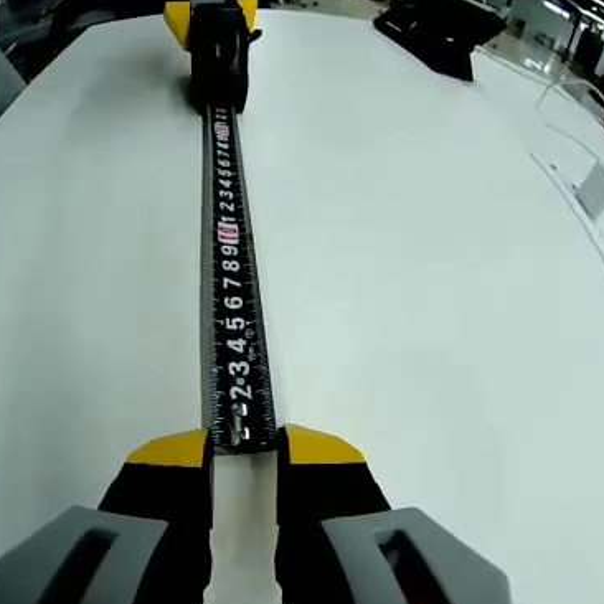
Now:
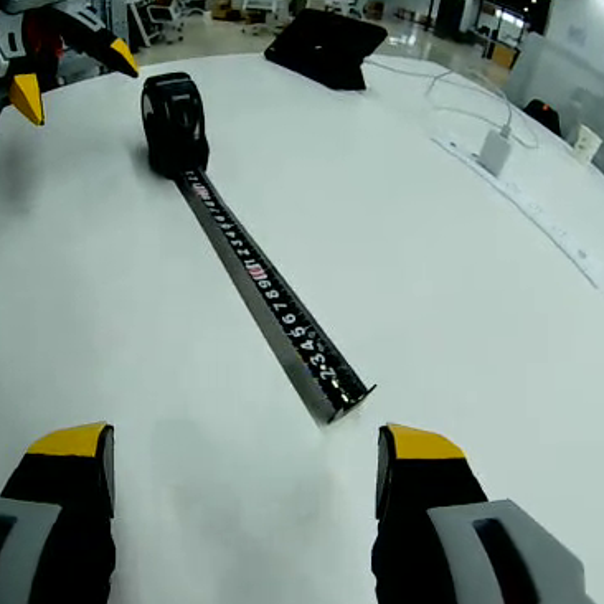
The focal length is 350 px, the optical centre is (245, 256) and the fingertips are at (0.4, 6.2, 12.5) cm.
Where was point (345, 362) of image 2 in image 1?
[267, 387]
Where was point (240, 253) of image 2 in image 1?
[221, 206]
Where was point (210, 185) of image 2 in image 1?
[235, 128]
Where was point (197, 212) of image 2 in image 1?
[206, 152]
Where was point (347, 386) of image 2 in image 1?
[256, 420]
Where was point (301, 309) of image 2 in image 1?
[254, 296]
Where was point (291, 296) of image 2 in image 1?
[252, 275]
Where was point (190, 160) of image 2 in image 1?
[225, 97]
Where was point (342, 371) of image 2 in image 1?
[259, 398]
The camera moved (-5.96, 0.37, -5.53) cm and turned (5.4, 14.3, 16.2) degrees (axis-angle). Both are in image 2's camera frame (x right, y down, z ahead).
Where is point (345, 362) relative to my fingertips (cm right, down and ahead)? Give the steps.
Match in image 1: (267, 387)
Lens distortion: small
Corrected for the turn = (267, 387) rotated by (-5.4, -14.3, -16.2) degrees = (222, 427)
Shift in x = 222 - 345 = -123 px
Pixels from centre = 222 - 245 = -23 px
Depth = (focal length * move right - pixels from centre * move ahead) / shift = (350 * (-5.96) - (-23) * (-5.53)) / (-123) = (-2086 - 127.19) / (-123) = -2213.19 / (-123) = 18.0 cm
Right of the camera: about 5.5 cm
Down from the camera: about 5.8 cm
From the fingertips = (right, down, depth) - fingertips = (5.5, 5.8, 18.0) - (0.4, 6.2, 12.5) = (5.1, -0.4, 5.5) cm
Is that point where the fingertips would close? no
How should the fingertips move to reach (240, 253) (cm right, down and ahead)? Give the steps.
Match in image 1: (221, 206)
Lens distortion: small
Corrected for the turn = (221, 206) rotated by (-5.4, -14.3, -16.2) degrees = (122, 259)
Shift in x = 122 - 240 = -118 px
Pixels from centre = 122 - 245 = -123 px
Depth = (focal length * move right - pixels from centre * move ahead) / shift = (350 * (-5.96) - (-123) * (-5.53)) / (-118) = (-2086 - 680.19) / (-118) = -2766.19 / (-118) = 23.4 cm
Right of the camera = (x - centre x) * depth / focal length = (240 - 245) * 23.4 / 350 = -0.3 cm
Down from the camera = (y - centre y) * depth / focal length = (253 - 256) * 23.4 / 350 = -0.2 cm
From the fingertips = (right, down, depth) - fingertips = (-0.3, -0.2, 23.4) - (0.4, 6.2, 12.5) = (-0.7, -6.4, 10.9) cm
Is that point where the fingertips would close? no
